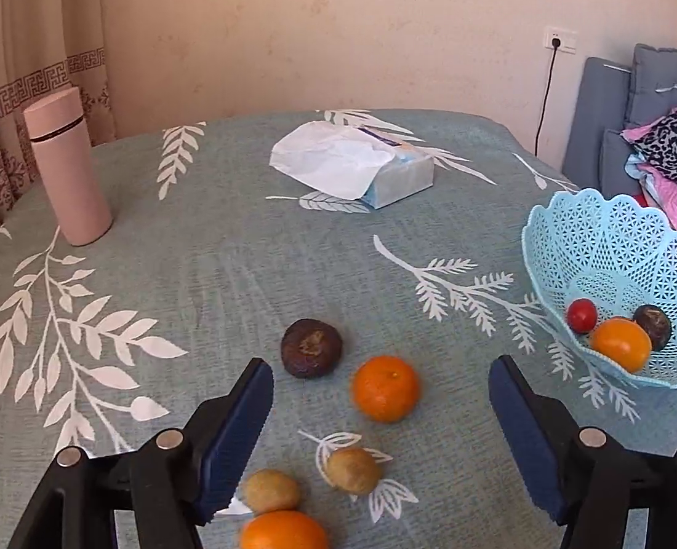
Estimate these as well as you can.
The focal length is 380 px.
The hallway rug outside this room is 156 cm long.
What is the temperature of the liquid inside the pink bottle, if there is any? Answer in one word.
Unknown

Report the depth value at the surface at (449, 162).
About 0.473 m

I want to know how far the wrinkled dark fruit at pixel (312, 348) is from the camera.
About 0.236 m

What's the distance to the surface at (151, 308) from the camera position?
About 0.280 m

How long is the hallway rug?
The hallway rug is 156 cm long.

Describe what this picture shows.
A gripper reaches over a table with a leaf-patterned cloth, on which there are several round fruits, a pink bottle, a tissue box and a light blue basket with more items inside.

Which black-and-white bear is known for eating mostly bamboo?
The giant panda is known for eating mostly bamboo.

Tell me how far into the scene the surface at (562, 142) sits, measured from the camera.
About 1.356 m

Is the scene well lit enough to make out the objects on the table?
Yes, the lighting is bright enough to see the objects on the table clearly.

